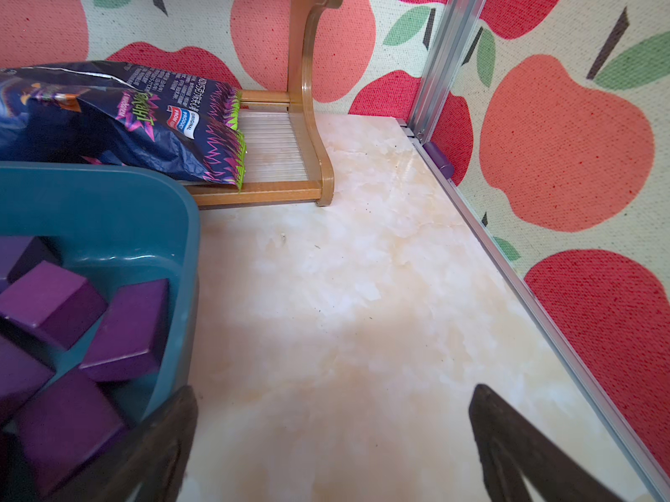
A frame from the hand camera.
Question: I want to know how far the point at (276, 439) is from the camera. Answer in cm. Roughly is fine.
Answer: Approximately 15 cm.

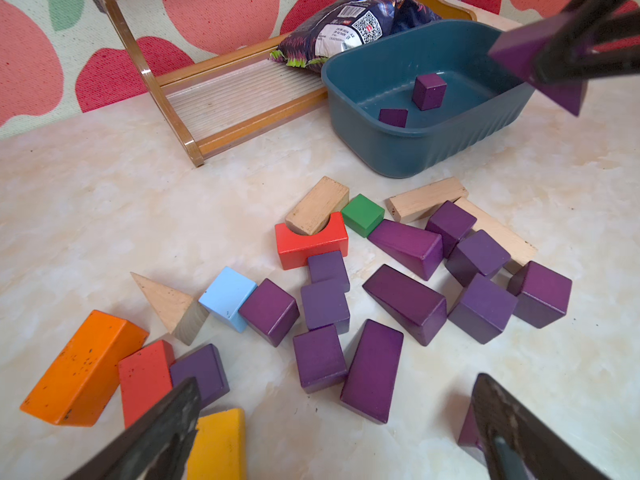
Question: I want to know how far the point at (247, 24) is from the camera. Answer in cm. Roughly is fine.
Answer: Approximately 46 cm.

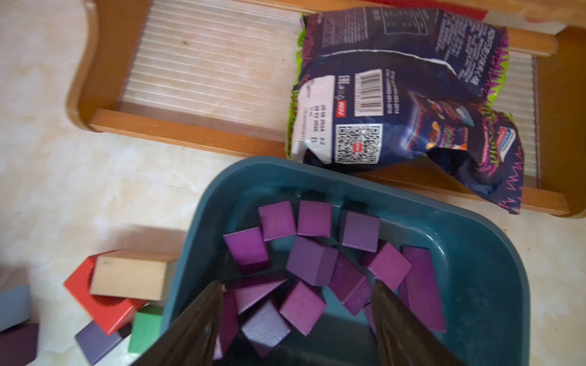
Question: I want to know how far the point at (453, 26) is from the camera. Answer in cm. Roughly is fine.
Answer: Approximately 19 cm.

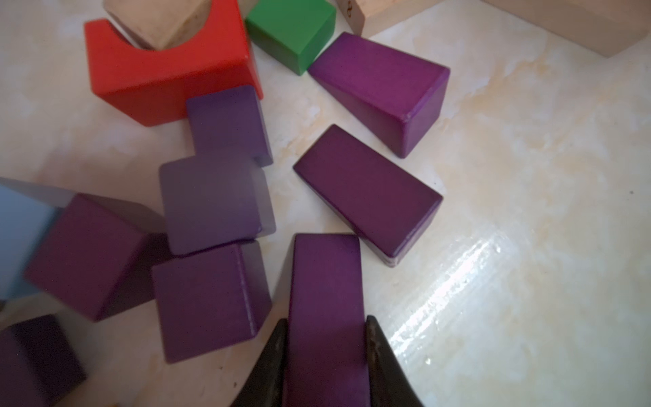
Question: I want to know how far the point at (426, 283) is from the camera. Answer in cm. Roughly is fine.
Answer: Approximately 10 cm.

